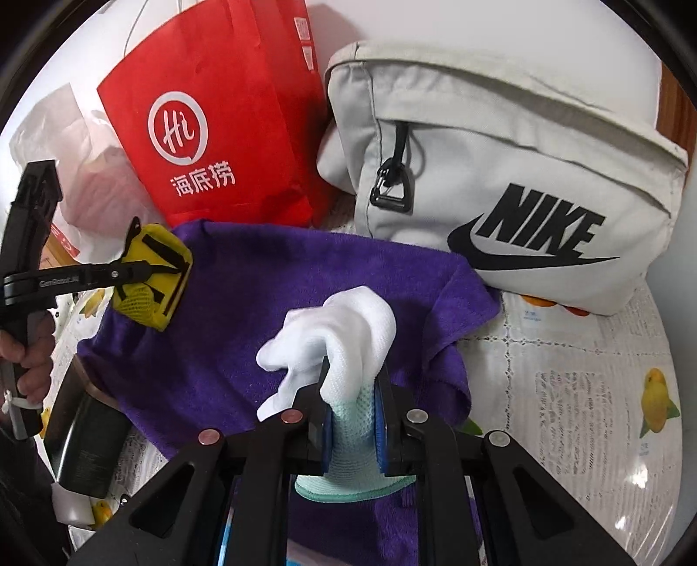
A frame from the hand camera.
Prompt: How far from the camera would you say the point at (x=514, y=337) is? Answer in a sentence.
Response: The distance from the camera to the point at (x=514, y=337) is 178 millimeters.

Prompt: Work out how far the point at (x=478, y=232) is from the camera's viewpoint. Answer in a sentence.
Response: The distance from the camera to the point at (x=478, y=232) is 162 millimeters.

Prompt: What depth does the camera see the point at (x=183, y=313) at? Answer in a sentence.
Response: The point at (x=183, y=313) has a depth from the camera of 229 millimeters.

Prompt: Distance from camera to the point at (x=169, y=363): does it exceed 90 millimeters? (yes/no)
Response: yes

